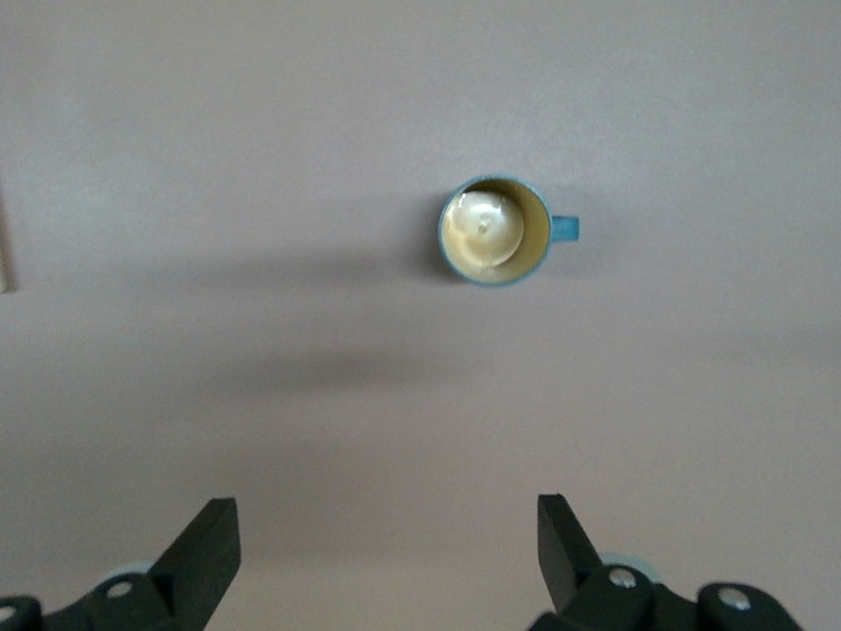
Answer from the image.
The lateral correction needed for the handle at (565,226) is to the right.
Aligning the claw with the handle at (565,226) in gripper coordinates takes 13 cm to the right and 10 cm up.
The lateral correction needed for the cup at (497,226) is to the right.
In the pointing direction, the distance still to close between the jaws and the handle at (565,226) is 28 cm.
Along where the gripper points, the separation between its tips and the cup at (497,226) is 31 cm.
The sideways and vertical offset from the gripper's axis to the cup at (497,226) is 8 cm to the right and 11 cm up.
